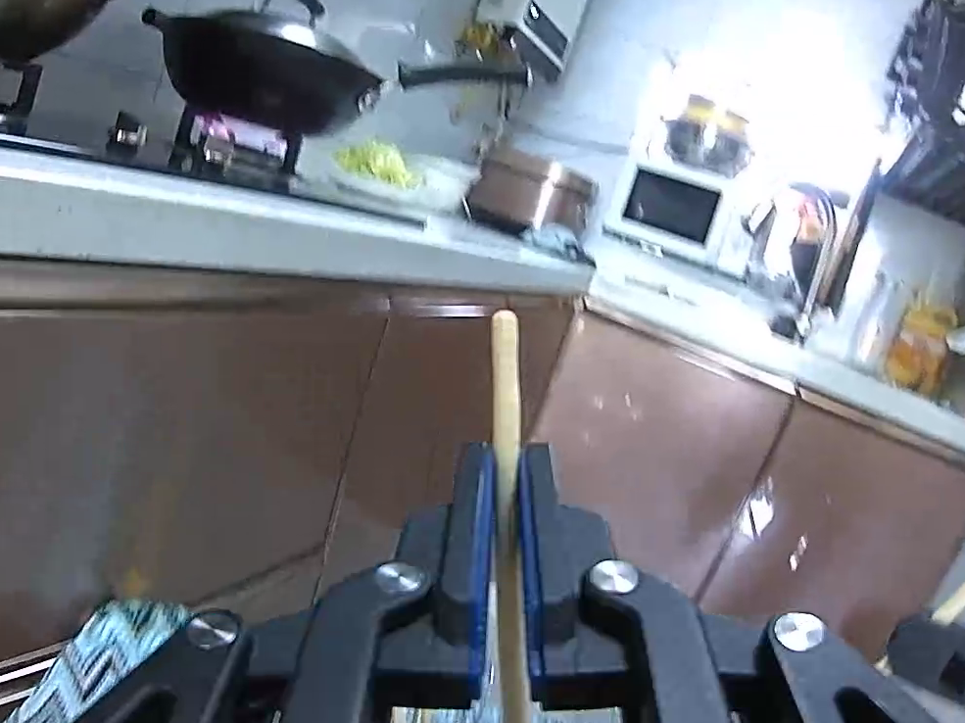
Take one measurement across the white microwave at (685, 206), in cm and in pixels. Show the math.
True size: about 25.4 cm
Edge pixels: (670, 256), (698, 169)
Size in the image = sqrt((698 - 670)^2 + (256 - 169)^2) = 91 px
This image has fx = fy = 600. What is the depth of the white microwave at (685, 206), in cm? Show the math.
Distance from the camera = focal length * true size / size in the image = 600 * 25.4 / 91 = 167.5 cm
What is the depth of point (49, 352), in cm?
28.5
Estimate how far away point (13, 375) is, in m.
0.264
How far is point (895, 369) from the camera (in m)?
1.290
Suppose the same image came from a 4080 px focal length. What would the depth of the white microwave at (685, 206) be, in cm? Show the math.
Distance from the camera = focal length * true size / size in the image = 4080 * 25.4 / 91 = 1138.8 cm
